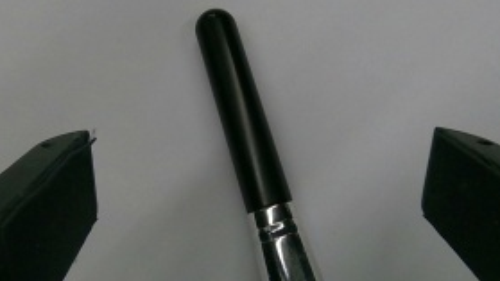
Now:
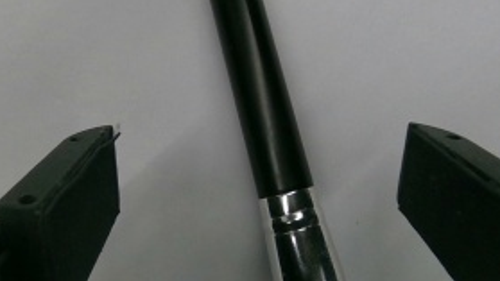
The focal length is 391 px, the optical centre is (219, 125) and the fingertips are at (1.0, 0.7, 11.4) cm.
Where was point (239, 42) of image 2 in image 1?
[225, 85]
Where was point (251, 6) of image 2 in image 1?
[235, 54]
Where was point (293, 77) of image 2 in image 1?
[274, 111]
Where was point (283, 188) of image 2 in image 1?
[267, 203]
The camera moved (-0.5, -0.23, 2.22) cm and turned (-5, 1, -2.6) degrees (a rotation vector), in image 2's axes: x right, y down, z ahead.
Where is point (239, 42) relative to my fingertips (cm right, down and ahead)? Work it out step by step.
Same point in image 1: (225, 85)
Lens distortion: small
Without the rotation = (225, 85) rotated by (5, -1, 2.6) degrees = (221, 50)
Shift in x = 221 - 239 = -18 px
Pixels from centre = 221 - 219 = 2 px
Depth = (focal length · move right - pixels from centre · move ahead) / shift = (391 · (-0.5) - 2 · 2.22) / (-18) = (-195.5 - 4.44) / (-18) = -199.94 / (-18) = 11.1 cm
Right of the camera = (x - centre x) · depth / focal length = (239 - 219) · 11.1 / 391 = 0.6 cm
Down from the camera = (y - centre y) · depth / focal length = (42 - 125) · 11.1 / 391 = -2.4 cm
Offset = (right, down, depth) - fingertips = (0.6, -2.4, 11.1) - (1.0, 0.7, 11.4) = (-0.4, -3.1, -0.3) cm
If I closed now, would that point be between the fingertips? no
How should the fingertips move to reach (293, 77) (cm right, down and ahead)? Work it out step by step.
Same point in image 1: (274, 111)
Lens distortion: small
Without the rotation = (274, 111) rotated by (5, -1, 2.6) degrees = (269, 79)
Shift in x = 269 - 293 = -24 px
Pixels from centre = 269 - 219 = 50 px
Depth = (focal length · move right - pixels from centre · move ahead) / shift = (391 · (-0.5) - 50 · 2.22) / (-24) = (-195.5 - 111) / (-24) = -306.5 / (-24) = 12.8 cm
Right of the camera = (x - centre x) · depth / focal length = (293 - 219) · 12.8 / 391 = 2.4 cm
Down from the camera = (y - centre y) · depth / focal length = (77 - 125) · 12.8 / 391 = -1.6 cm
Offset = (right, down, depth) - fingertips = (2.4, -1.6, 12.8) - (1.0, 0.7, 11.4) = (1.4, -2.3, 1.4) cm
If I closed now, would that point be between the fingertips? no
